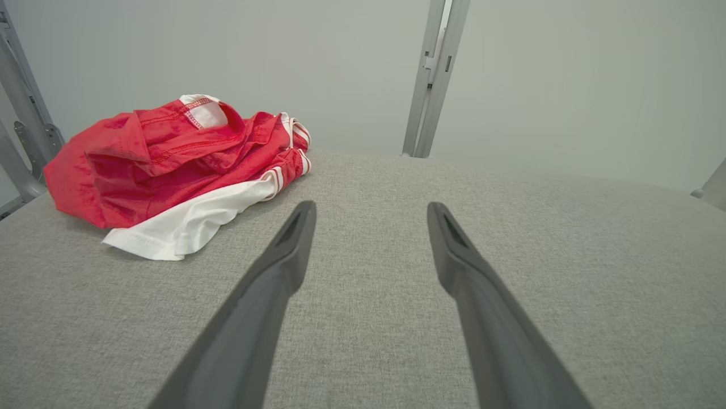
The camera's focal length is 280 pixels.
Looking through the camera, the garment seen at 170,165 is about twenty-four centimetres away.
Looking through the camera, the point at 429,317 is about twenty-one centimetres away.
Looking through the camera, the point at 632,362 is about nineteen centimetres away.
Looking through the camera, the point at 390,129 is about seventy-five centimetres away.
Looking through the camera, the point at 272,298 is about seven centimetres away.
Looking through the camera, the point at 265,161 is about thirty centimetres away.
